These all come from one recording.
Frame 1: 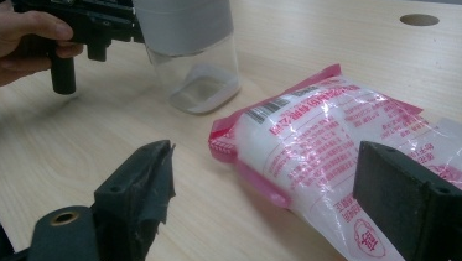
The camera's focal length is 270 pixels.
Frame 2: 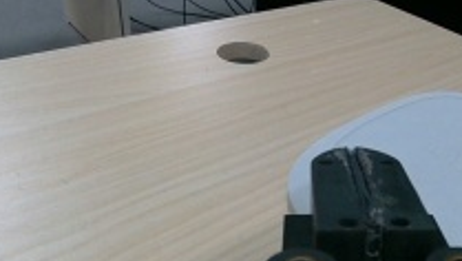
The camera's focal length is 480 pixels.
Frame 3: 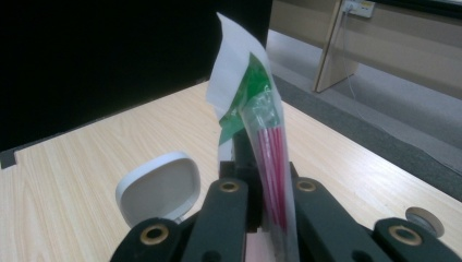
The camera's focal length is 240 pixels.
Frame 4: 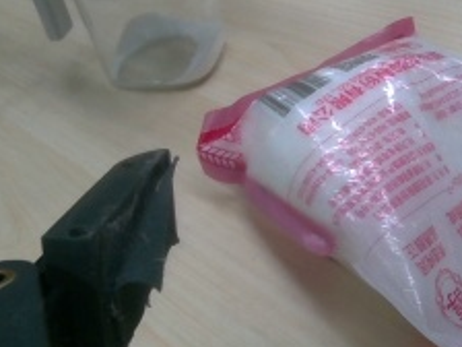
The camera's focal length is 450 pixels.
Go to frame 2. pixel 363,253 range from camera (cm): 7.8
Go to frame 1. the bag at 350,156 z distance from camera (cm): 15.6
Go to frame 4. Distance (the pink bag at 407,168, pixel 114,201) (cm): 11.2
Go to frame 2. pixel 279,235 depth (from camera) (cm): 26.4
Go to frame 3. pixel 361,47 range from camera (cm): 141.8
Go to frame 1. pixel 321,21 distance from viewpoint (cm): 42.7
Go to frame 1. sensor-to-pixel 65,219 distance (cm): 6.4
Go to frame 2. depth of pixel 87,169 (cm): 31.2
